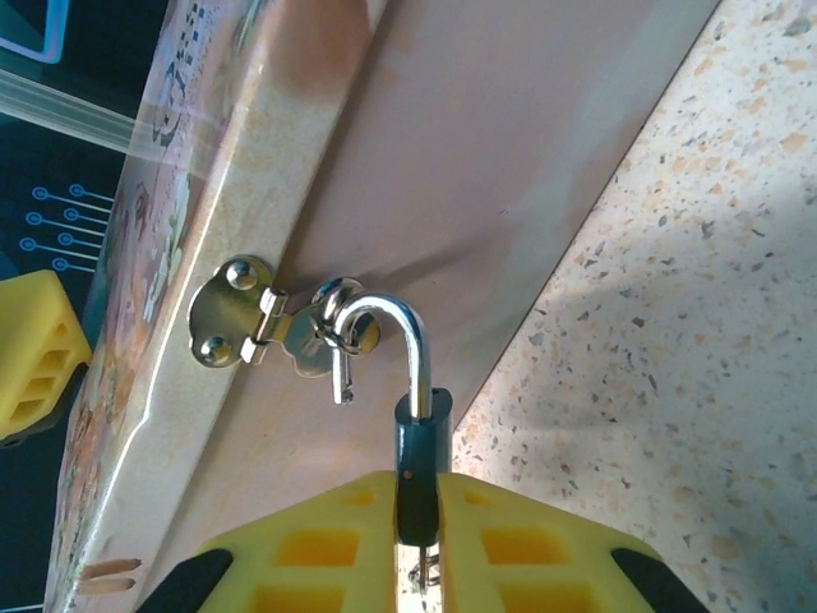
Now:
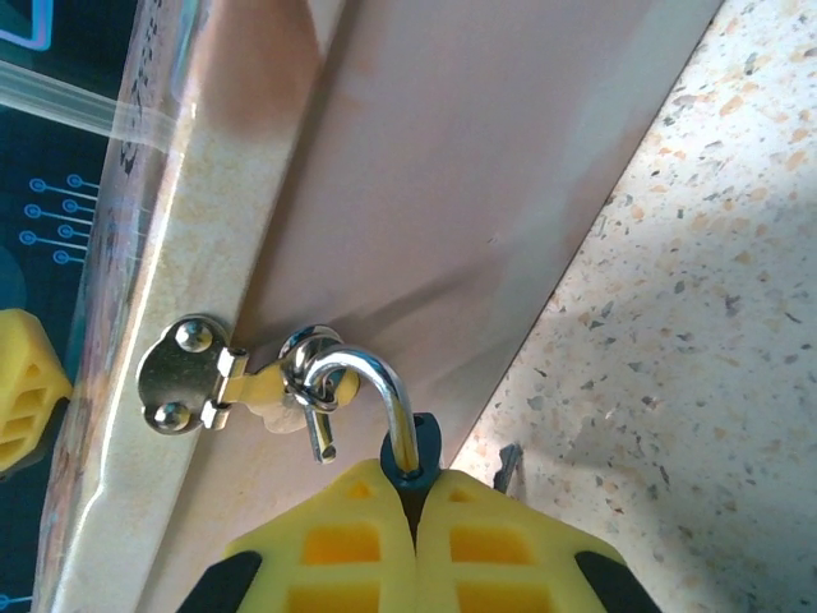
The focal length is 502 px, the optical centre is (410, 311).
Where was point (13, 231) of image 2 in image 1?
[13, 238]
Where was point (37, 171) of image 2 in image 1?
[40, 180]
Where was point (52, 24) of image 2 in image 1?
[64, 40]
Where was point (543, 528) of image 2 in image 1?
on the gripper
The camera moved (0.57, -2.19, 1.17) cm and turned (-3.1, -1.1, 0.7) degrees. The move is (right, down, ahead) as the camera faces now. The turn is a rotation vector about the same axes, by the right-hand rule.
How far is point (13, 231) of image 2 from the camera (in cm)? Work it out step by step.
In image 1: (13, 238)
Lens distortion: small
With the camera's turn undone = (13, 238) rotated by (3.1, 1.1, -0.7) degrees = (24, 216)
Shift in y = 216 − 231 = -15 px
Pixels from centre = 216 − 311 = -95 px
Depth = (focal length × move down − pixels from centre × move ahead) ÷ shift = (502 × (-2.19) − (-95) × 1.17) ÷ (-15) = (-1099.38 − (-111.15)) ÷ (-15) = -988.23 ÷ (-15) = 65.9 cm
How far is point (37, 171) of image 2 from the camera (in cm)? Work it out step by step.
In image 1: (40, 180)
Lens distortion: small
With the camera's turn undone = (40, 180) rotated by (3.1, 1.1, -0.7) degrees = (47, 157)
Shift in y = 157 − 171 = -14 px
Pixels from centre = 157 − 311 = -154 px
Depth = (focal length × move down − pixels from centre × move ahead) ÷ shift = (502 × (-2.19) − (-154) × 1.17) ÷ (-14) = (-1099.38 − (-180.18)) ÷ (-14) = -919.2 ÷ (-14) = 65.7 cm
